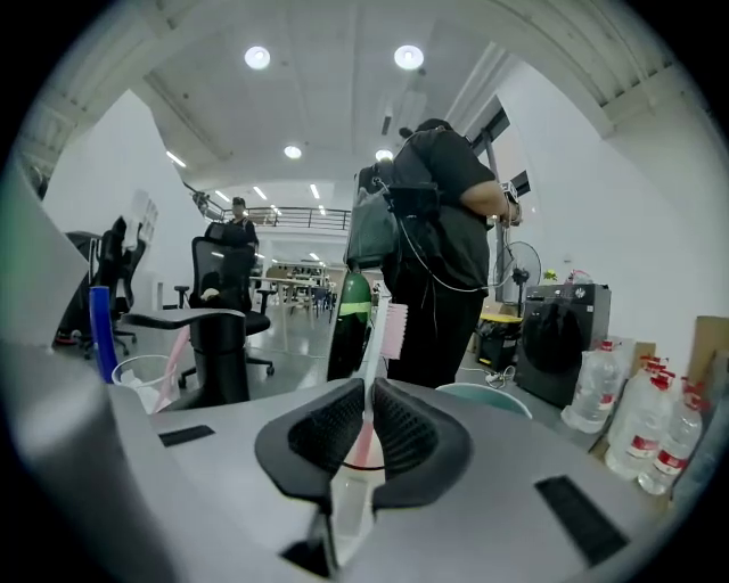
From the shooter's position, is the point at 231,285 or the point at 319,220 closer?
the point at 231,285

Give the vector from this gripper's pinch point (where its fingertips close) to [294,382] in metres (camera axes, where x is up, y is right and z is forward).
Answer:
(-0.586, -0.556, 1.028)

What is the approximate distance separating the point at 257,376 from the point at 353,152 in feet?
22.462

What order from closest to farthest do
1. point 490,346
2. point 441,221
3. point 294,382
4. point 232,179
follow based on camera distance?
point 441,221
point 294,382
point 490,346
point 232,179

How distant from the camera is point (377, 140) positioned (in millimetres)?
4474

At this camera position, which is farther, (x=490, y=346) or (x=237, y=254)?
(x=490, y=346)

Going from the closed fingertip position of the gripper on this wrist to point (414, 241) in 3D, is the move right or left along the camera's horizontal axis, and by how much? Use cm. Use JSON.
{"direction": "right", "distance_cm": 12.8}

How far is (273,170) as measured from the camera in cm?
522.1

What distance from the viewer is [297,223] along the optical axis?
605.5 cm

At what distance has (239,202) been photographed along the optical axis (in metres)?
1.703

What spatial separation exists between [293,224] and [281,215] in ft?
2.231

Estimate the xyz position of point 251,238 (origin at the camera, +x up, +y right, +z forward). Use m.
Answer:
(0.520, -1.092, 1.349)

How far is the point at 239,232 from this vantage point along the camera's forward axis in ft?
3.998

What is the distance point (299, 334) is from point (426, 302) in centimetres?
236.4

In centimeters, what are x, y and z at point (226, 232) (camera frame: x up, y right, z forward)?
(51.9, -119.9, 113.7)

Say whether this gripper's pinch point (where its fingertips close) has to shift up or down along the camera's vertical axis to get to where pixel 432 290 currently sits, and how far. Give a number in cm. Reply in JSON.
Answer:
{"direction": "up", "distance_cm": 6.5}

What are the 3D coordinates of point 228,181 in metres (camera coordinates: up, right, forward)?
(4.704, -5.877, 5.132)

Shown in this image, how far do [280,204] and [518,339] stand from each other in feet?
28.382

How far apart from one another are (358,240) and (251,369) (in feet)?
4.516

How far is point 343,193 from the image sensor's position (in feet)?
20.230

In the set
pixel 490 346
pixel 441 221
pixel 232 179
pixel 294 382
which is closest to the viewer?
pixel 441 221

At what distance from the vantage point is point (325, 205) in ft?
21.318

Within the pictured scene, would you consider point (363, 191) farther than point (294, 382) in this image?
No

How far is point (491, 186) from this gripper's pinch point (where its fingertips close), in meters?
0.582

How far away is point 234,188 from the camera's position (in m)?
5.469

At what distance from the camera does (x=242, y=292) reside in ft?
3.868

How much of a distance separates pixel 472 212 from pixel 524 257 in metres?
2.030
